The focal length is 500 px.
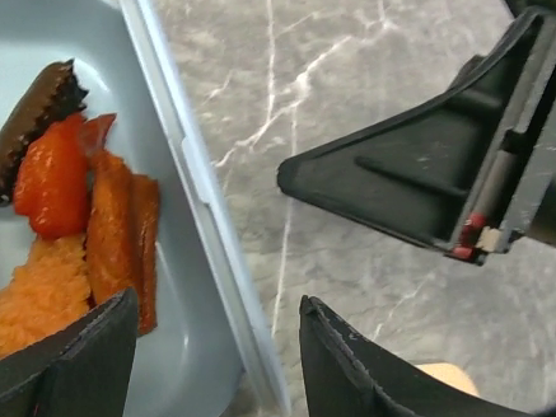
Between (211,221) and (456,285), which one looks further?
(456,285)

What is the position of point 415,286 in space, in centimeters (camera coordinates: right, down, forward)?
(9.7, 5.6, 35.7)

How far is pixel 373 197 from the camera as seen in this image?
0.219 meters

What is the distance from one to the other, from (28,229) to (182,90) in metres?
0.087

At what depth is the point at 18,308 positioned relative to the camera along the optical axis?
159 millimetres

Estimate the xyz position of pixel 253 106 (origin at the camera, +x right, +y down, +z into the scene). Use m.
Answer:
(-0.015, -0.063, 0.312)

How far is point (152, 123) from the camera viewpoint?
0.227 meters

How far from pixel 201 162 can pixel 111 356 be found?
2.90 inches

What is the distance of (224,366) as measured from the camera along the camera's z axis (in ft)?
0.686

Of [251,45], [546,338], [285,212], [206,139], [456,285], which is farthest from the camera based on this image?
[546,338]

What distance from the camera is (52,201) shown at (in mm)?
173

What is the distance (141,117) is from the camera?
0.757ft

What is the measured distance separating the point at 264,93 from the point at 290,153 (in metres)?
0.041

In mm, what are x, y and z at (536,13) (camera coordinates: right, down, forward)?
(99, -75, 205)

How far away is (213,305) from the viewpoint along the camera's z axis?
0.711 ft

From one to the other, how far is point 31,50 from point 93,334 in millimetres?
168

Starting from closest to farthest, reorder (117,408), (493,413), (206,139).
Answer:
(493,413) → (117,408) → (206,139)

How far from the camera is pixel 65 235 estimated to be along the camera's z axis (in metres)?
0.188

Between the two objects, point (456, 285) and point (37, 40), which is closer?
point (37, 40)

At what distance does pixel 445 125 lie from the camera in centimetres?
21.8

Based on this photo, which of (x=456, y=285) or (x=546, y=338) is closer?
(x=456, y=285)

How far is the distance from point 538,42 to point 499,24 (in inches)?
17.41

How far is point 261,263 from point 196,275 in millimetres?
64
